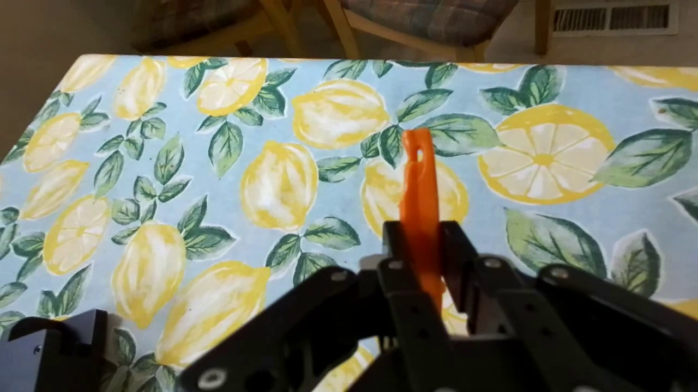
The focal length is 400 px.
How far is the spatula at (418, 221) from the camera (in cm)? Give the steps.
Actual size ≈ 1.6 cm
Endpoints: (400, 223), (439, 220)
Size in the image = √((439 − 400)² + (223 − 220)²) = 39 px
Depth = focal length × actual size ÷ size in the image = 400 × 1.6 ÷ 39 = 16.4 cm
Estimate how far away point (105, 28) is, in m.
1.320
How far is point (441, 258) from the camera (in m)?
0.165
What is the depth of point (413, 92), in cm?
31.3
